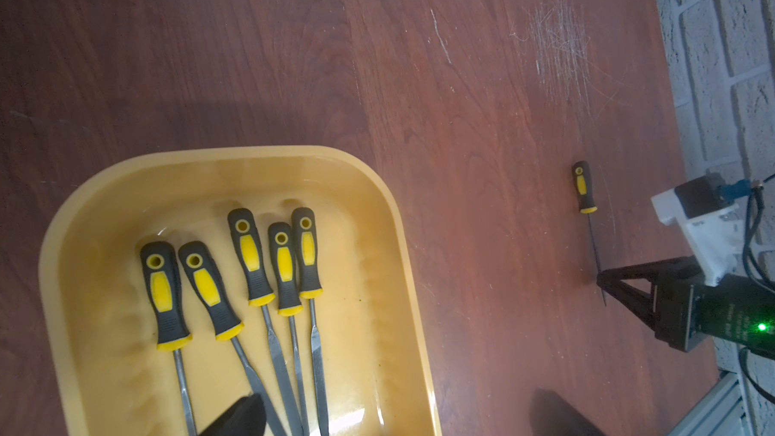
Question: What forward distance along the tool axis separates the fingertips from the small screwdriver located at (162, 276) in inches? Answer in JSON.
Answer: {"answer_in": 3.3}

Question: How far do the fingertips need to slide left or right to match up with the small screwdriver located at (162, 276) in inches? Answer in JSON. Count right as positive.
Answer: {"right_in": -5.6}

